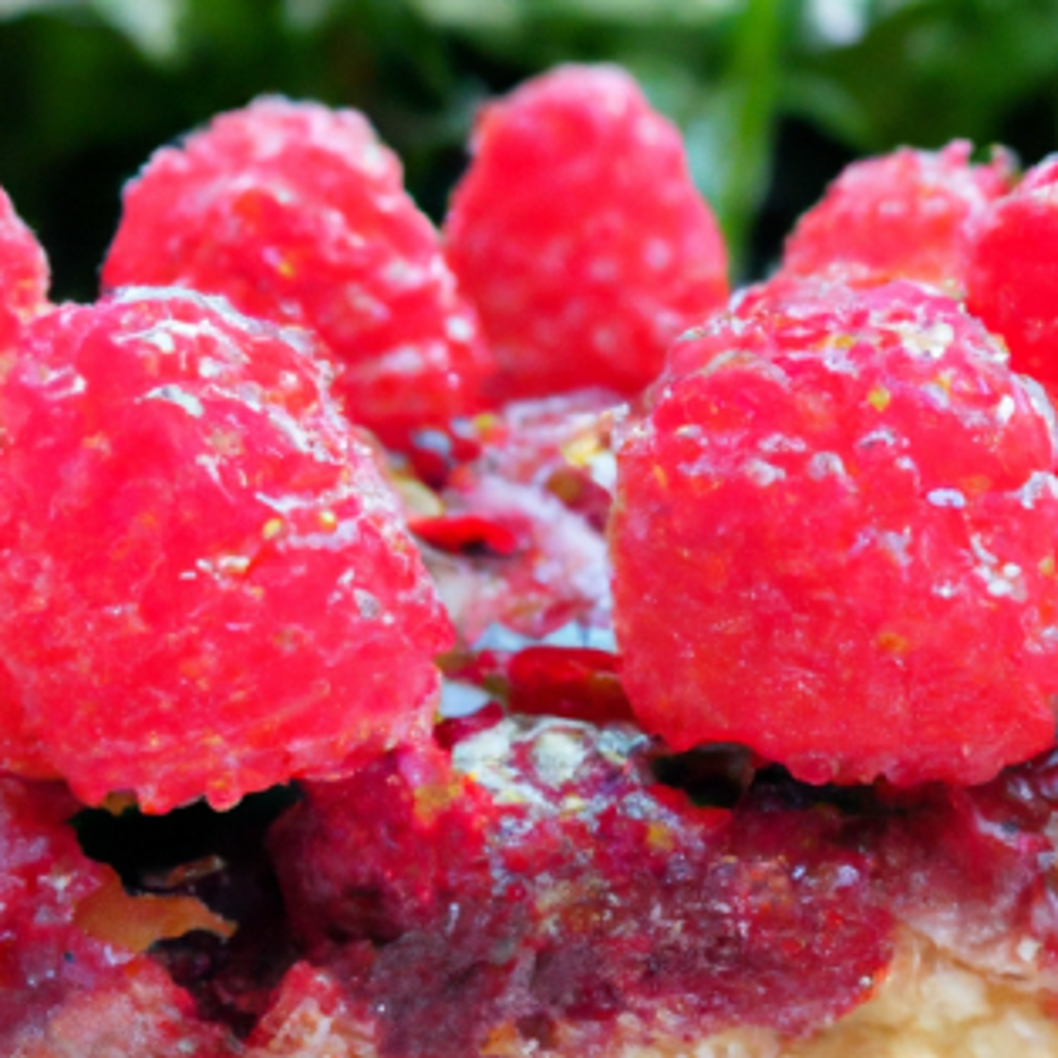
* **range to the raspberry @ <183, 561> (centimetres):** 12.3
